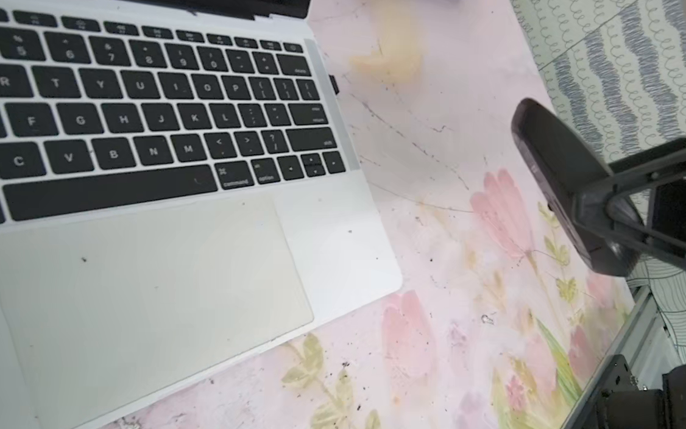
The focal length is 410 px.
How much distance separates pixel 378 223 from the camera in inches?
12.67

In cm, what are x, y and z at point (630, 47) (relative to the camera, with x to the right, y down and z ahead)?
(43.8, -23.7, 58.9)

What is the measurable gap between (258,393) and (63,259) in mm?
115

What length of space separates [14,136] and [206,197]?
85 mm

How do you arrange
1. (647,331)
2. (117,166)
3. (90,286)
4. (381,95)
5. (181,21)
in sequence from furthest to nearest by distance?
1. (647,331)
2. (381,95)
3. (181,21)
4. (117,166)
5. (90,286)

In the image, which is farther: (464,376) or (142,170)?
(464,376)

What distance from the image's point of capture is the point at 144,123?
0.254m

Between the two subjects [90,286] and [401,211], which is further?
[401,211]

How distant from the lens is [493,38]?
0.568m

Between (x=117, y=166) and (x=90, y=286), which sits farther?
(x=117, y=166)

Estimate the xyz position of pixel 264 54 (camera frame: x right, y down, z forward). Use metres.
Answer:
(-0.053, -0.105, 0.317)

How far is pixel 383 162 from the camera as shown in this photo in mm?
364

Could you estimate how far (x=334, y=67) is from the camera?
0.367 meters

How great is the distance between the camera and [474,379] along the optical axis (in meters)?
0.338

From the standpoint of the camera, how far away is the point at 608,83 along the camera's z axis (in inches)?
24.41

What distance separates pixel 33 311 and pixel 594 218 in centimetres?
25.0

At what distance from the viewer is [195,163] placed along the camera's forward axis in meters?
0.262

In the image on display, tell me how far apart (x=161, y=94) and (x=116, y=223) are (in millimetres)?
80

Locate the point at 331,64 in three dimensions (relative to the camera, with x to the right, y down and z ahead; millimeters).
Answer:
(-6, -117, 367)

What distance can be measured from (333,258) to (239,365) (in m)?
0.089

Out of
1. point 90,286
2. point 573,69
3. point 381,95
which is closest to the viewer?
point 90,286

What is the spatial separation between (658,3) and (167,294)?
0.709 m

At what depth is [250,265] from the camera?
25.7cm
